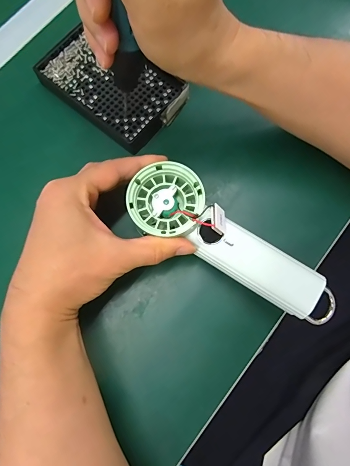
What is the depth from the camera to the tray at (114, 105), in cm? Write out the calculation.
Opposite edges: (59, 41), (168, 125)
True span across the view ≈ 14.4 cm
Span in the image = √((168 − 59)² + (125 − 41)²) = 138 px
Focal length ≈ 300 px
Depth = focal length × true span ÷ span in the image = 300 × 14.4 ÷ 138 = 31.3 cm
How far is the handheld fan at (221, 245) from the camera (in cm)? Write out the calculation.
Opposite edges: (127, 186), (335, 300)
True span across the view ≈ 19.0 cm
Span in the image = √((335 − 127)² + (300 − 186)²) = 237 px
Depth = focal length × true span ÷ span in the image = 300 × 19.0 ÷ 237 = 24.1 cm
